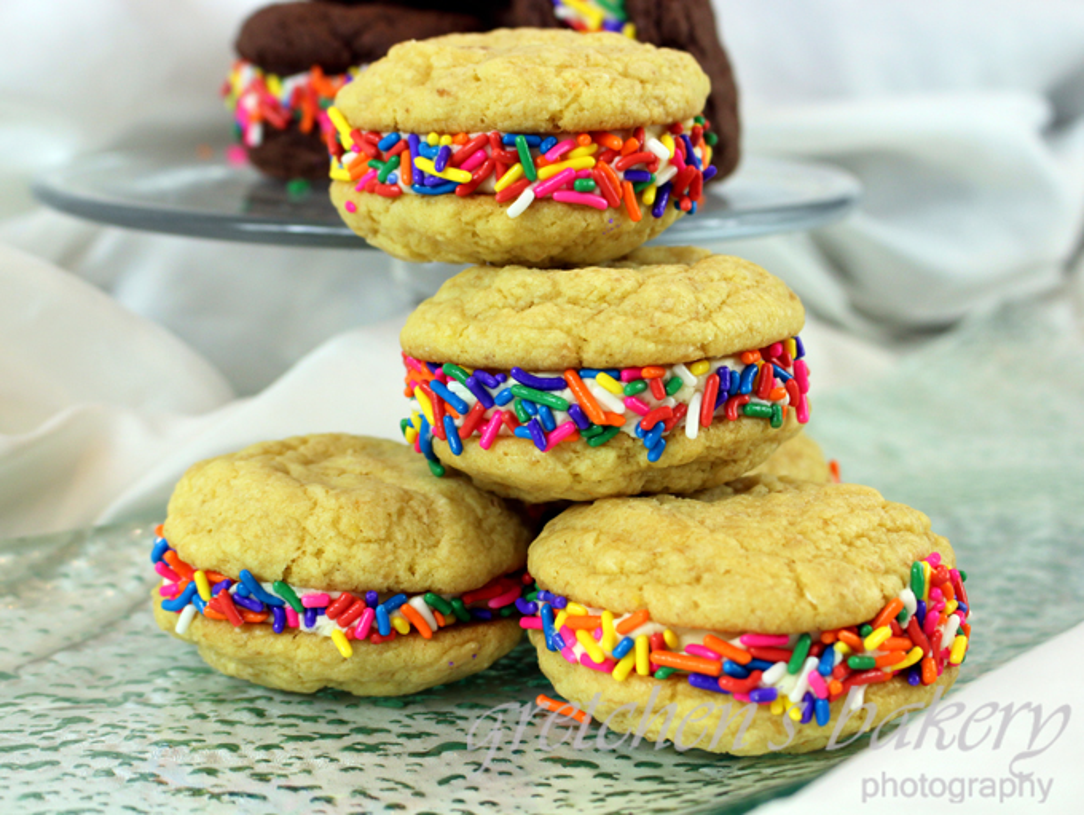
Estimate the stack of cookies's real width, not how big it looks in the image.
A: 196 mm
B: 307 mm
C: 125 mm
C
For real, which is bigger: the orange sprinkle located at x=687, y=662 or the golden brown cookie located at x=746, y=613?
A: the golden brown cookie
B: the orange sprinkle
A
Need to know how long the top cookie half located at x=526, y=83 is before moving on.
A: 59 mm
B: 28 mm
A
